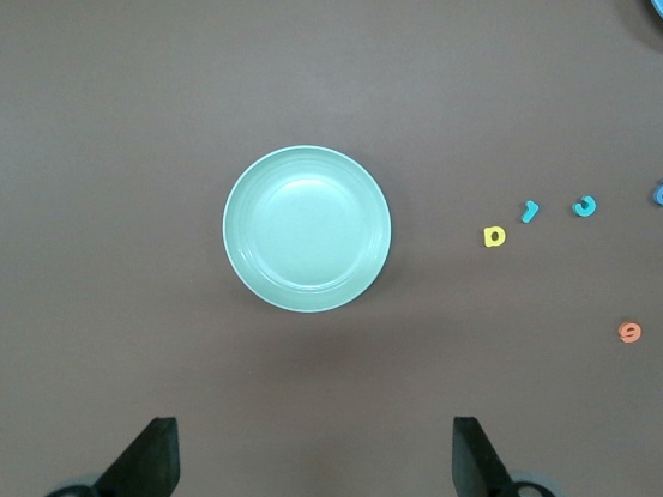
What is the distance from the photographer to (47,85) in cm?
55.7

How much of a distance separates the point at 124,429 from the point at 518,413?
52.6cm

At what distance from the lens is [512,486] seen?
0.105 meters

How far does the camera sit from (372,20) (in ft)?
1.751

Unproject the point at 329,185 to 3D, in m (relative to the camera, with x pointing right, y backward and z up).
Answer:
(-0.002, -0.555, 0.076)

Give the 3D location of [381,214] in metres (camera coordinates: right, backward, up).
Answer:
(0.060, -0.547, 0.039)

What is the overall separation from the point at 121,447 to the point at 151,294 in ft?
0.722

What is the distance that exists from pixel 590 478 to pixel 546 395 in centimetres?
14.0

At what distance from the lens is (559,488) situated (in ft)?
2.031

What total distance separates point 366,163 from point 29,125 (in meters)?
0.406

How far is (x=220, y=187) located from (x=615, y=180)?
1.584 ft

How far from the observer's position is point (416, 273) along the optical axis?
579 millimetres

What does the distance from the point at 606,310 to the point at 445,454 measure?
0.282 metres

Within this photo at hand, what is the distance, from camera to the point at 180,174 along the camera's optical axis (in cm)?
56.8

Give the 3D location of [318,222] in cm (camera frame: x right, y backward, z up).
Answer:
(-1.6, -56.4, 3.2)

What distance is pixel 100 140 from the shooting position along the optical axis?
0.565 meters

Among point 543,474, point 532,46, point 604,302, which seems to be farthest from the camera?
point 543,474

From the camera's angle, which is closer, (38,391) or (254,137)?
(254,137)

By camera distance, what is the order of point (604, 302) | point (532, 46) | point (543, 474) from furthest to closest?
1. point (543, 474)
2. point (604, 302)
3. point (532, 46)

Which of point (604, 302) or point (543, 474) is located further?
point (543, 474)

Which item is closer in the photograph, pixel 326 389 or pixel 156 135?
pixel 156 135

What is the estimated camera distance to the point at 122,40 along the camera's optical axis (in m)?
0.546

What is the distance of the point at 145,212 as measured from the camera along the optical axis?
577 millimetres
